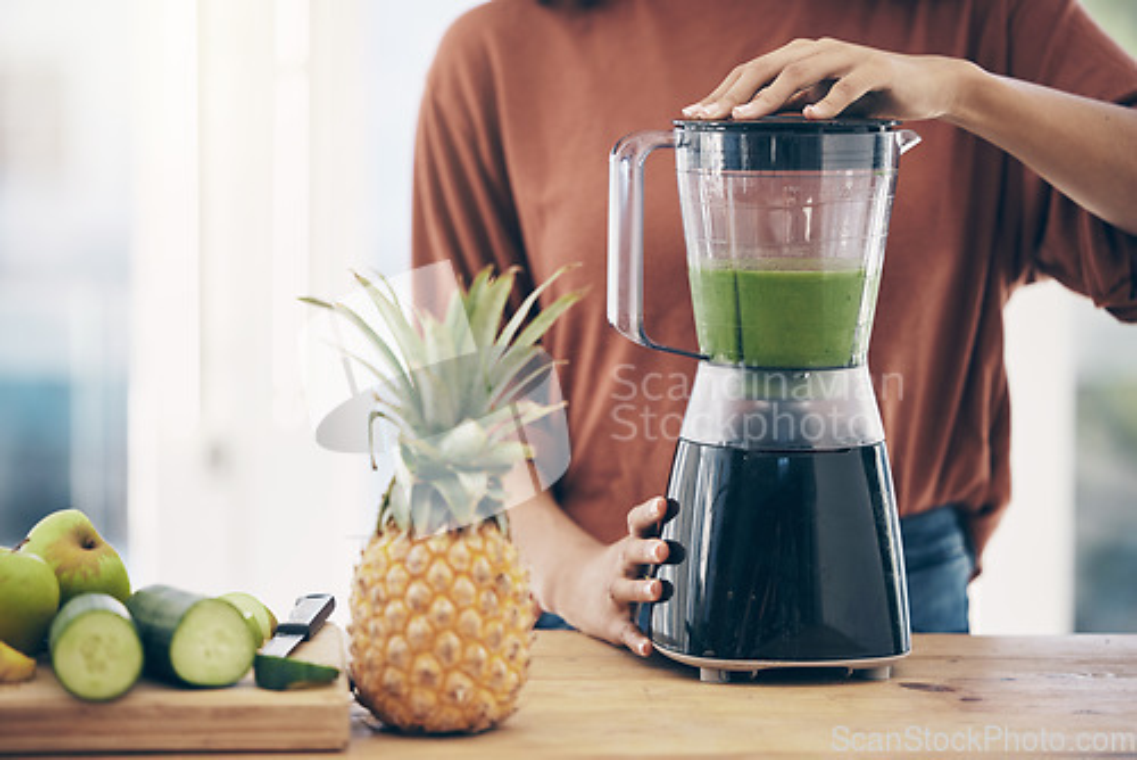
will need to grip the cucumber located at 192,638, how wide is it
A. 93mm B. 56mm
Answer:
B
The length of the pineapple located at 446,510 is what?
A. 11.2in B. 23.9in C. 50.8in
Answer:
A
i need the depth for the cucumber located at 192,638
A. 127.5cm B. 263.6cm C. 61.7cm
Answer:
A
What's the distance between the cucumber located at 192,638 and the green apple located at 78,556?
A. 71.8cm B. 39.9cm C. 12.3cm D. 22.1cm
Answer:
C
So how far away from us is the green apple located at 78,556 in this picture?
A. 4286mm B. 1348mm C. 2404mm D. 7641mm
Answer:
B
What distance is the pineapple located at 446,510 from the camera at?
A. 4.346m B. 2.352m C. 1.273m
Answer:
C
